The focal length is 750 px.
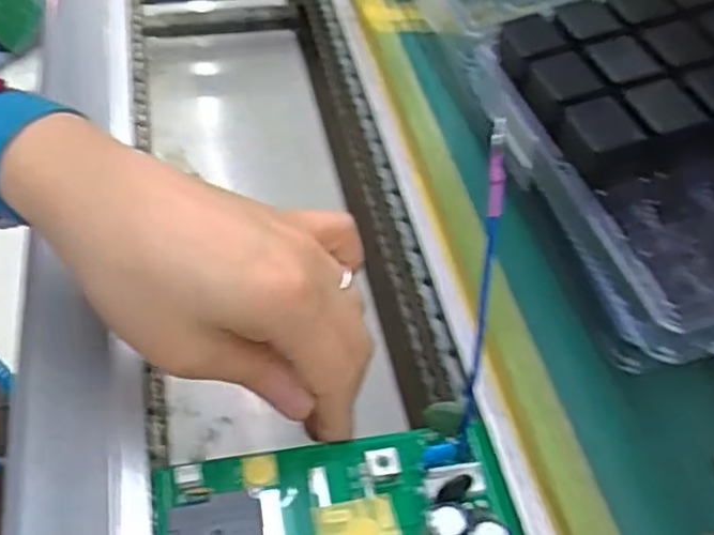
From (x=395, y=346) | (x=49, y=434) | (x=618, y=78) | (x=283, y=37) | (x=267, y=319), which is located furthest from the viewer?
(x=283, y=37)

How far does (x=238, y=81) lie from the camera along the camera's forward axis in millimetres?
635

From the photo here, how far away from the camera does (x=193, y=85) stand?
24.97 inches

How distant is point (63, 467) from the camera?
260 mm

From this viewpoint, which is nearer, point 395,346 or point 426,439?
point 426,439

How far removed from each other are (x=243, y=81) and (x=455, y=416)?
0.44 meters

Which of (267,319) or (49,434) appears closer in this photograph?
(267,319)

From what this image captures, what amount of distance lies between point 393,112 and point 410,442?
0.19 m

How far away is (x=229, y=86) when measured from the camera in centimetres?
63.5

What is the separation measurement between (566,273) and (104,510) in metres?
0.21

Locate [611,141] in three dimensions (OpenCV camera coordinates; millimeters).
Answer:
(96, -47, 289)

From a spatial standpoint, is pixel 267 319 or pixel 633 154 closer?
pixel 267 319

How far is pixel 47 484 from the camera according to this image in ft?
0.84

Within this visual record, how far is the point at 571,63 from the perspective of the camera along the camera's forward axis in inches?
12.55

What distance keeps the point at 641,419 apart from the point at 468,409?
0.07 m

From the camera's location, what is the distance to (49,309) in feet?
0.95

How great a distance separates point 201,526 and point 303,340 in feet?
0.22

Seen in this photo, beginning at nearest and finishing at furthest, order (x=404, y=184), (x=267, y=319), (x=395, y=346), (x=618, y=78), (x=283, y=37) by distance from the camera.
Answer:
(x=267, y=319) < (x=618, y=78) < (x=404, y=184) < (x=395, y=346) < (x=283, y=37)

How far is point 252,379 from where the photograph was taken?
10.26 inches

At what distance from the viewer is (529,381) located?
29.1 centimetres

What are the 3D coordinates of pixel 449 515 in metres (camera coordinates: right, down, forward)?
(0.029, 0.080, 0.244)

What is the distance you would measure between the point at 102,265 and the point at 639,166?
20.2cm

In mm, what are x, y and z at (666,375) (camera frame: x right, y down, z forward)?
(120, 42, 300)
